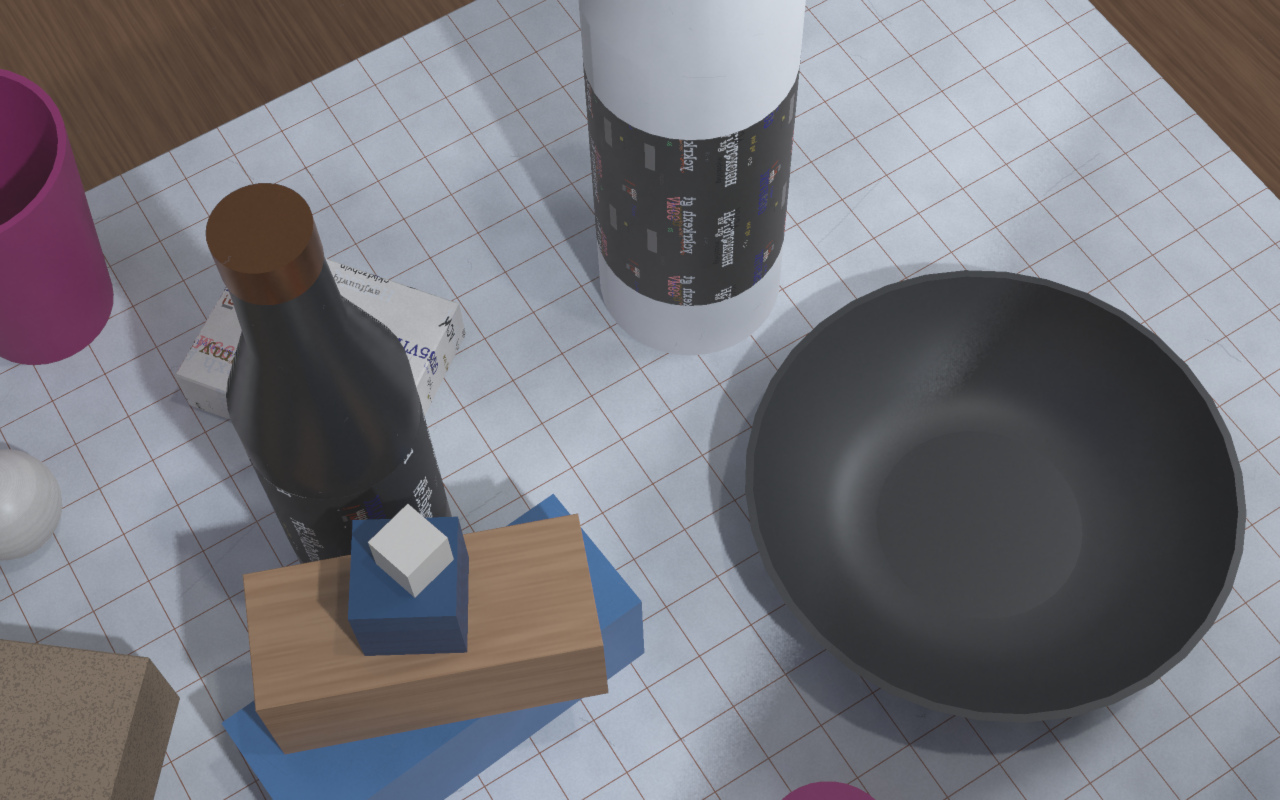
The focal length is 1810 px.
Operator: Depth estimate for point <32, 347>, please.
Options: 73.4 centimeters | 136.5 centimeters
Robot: 73.4 centimeters
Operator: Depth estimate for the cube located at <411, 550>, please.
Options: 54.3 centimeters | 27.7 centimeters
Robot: 54.3 centimeters
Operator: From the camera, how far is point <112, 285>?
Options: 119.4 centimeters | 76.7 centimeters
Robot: 76.7 centimeters
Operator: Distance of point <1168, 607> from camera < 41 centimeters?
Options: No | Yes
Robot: No
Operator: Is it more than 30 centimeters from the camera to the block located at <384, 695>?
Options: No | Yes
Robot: Yes
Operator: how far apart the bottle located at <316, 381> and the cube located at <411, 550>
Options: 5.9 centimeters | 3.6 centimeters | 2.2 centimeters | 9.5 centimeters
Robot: 5.9 centimeters
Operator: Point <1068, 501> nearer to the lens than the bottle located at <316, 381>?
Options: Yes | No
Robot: No
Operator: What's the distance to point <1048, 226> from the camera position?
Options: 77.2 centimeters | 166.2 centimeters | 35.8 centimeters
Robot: 77.2 centimeters
